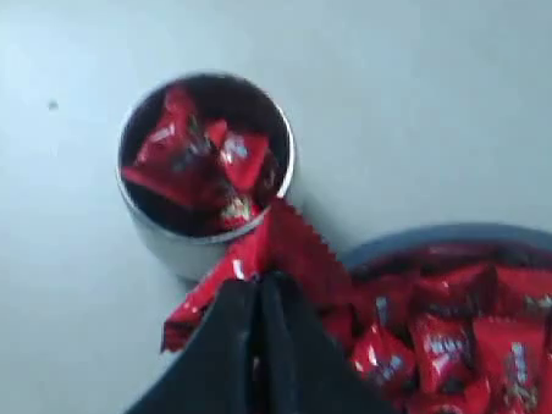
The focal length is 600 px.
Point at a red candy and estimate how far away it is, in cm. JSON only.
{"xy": [441, 341], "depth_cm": 24.1}
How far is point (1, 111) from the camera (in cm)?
31.4
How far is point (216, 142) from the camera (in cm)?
23.1
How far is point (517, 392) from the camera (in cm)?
23.8
